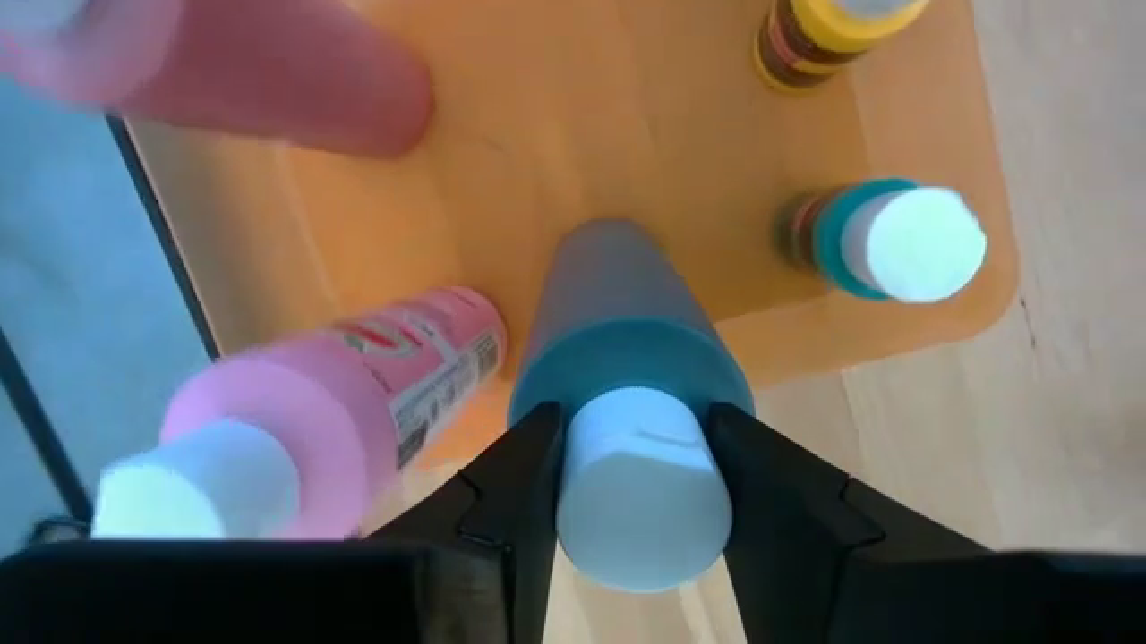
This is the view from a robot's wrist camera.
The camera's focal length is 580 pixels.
### To correct an aim that landed on the white cap at 641,507 when the pink bottle at 264,68 was the target, which way in the image should it move, left or right?
left

### If the white cap at 641,507 were moved halfway toward the yellow bottle at 817,34, would it then be right of the yellow bottle at 817,34 in the camera's view?
no

### Held up as a printed transparency and seen from its printed side, which side of the pink bottle at 264,68 would the yellow bottle at 817,34 be on, right or left?
right

